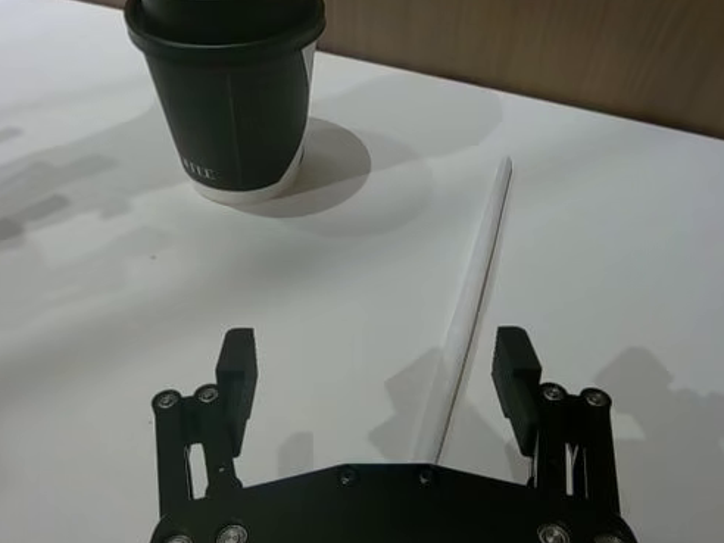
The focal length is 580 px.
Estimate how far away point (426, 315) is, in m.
0.253
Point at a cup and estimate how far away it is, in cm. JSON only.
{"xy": [224, 19], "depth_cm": 22.9}
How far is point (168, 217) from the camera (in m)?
0.294
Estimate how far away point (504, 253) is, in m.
0.282
